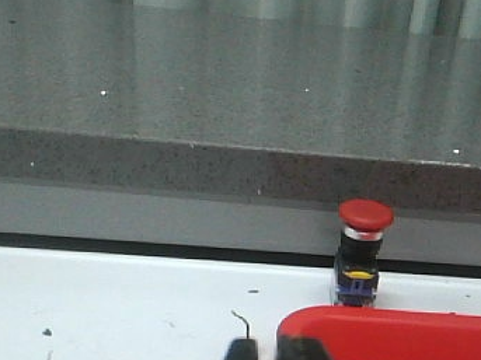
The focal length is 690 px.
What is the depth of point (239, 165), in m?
0.52
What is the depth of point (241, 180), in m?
0.53
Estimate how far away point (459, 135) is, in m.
0.61
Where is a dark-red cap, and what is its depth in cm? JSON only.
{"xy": [363, 213], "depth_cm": 47.6}
